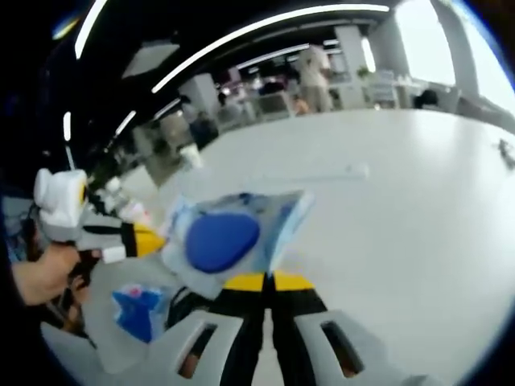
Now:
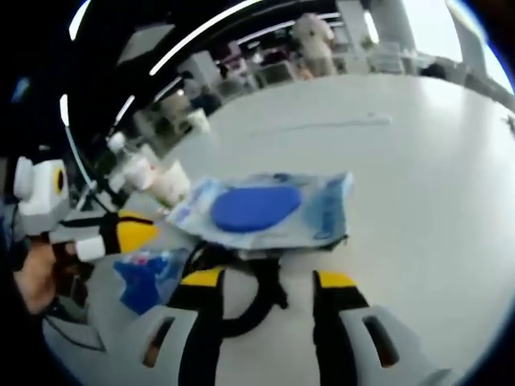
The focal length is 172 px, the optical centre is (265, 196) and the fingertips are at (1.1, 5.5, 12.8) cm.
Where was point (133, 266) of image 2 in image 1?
[128, 296]
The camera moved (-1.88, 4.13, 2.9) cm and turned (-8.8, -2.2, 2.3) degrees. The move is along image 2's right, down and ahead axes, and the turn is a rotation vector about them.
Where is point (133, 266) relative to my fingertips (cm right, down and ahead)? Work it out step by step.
Match in image 1: (128, 296)
Lens distortion: too large to triangulate
Depth by eye ≈ 16.8 cm
Right of the camera ≈ -18.1 cm
Down from the camera ≈ 9.6 cm
Offset = (right, down, depth) - fingertips = (-18.1, 9.6, 16.8) - (1.1, 5.5, 12.8) = (-19.2, 4.1, 4.0) cm
Would closing now pinch that exact spot? no
